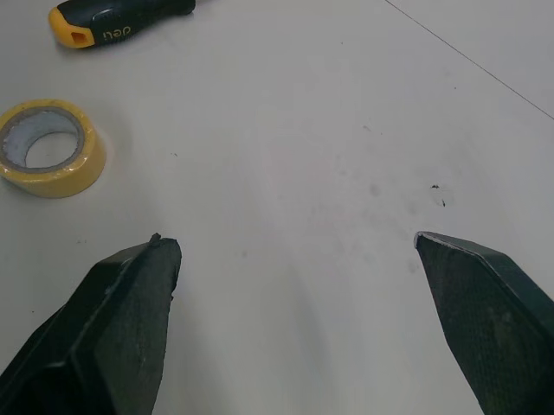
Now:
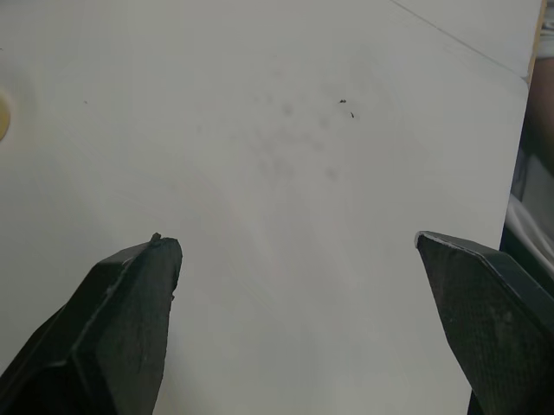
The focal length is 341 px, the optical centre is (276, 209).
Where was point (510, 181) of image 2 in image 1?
out of view
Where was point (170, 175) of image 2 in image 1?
[243, 252]
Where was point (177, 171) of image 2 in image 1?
[251, 248]
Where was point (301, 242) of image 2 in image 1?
[368, 352]
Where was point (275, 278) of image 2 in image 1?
[334, 391]
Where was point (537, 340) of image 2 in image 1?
on the gripper
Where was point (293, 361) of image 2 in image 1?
out of view
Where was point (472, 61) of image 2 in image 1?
out of view
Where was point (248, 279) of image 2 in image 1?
[304, 387]
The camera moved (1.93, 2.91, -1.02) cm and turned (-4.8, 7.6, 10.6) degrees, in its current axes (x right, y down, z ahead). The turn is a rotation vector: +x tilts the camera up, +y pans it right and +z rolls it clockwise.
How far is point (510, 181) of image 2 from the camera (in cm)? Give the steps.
In image 1: out of view, so can't triangulate
Estimated depth ≈ 23.6 cm
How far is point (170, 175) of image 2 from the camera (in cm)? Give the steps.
In image 1: (243, 252)
Lens distortion: small
Without the rotation = (243, 252) rotated by (4.8, -7.6, -10.6) degrees = (203, 234)
Shift in y = 234 − 175 = 59 px
Pixels from centre = 234 − 209 = 25 px
Depth = (focal length × move down − pixels from centre × move ahead) ÷ shift = (341 × 2.91 − 25 × (-1.02)) ÷ 59 = (992.31 − (-25.5)) ÷ 59 = 1017.81 ÷ 59 = 17.3 cm
